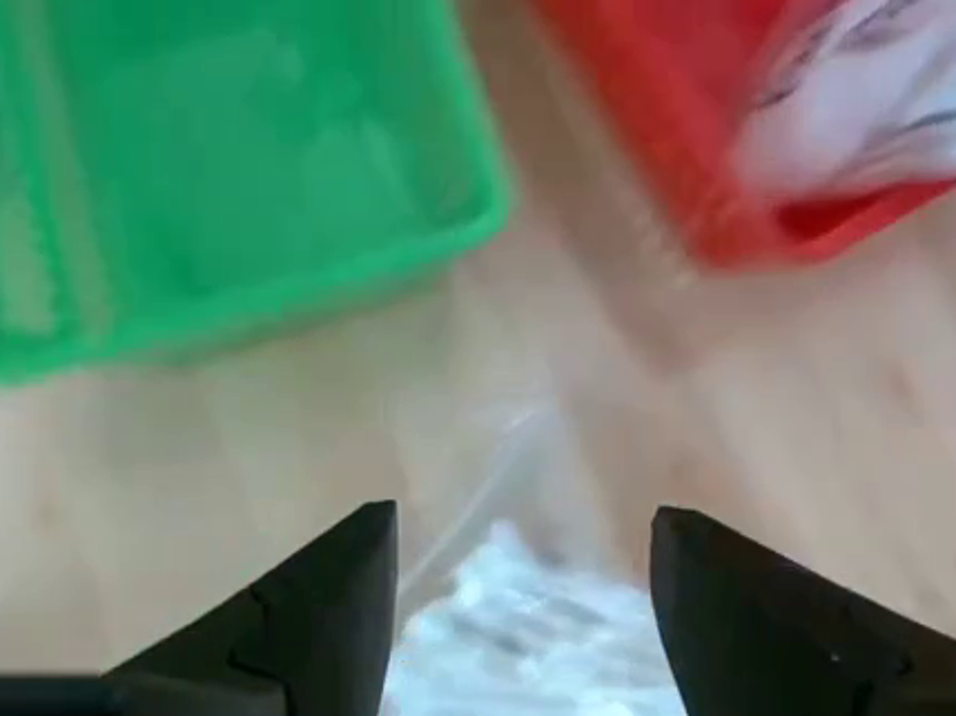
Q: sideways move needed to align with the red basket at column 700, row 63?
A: Approximately 6.0 cm right.
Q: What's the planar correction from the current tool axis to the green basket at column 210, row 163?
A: It's 8.1 cm left and 4.7 cm up in the gripper's frame.
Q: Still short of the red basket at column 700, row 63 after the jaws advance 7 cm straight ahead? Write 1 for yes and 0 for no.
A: 1
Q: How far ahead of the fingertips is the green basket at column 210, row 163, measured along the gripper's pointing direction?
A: Roughly 12.1 cm ahead of the tips.
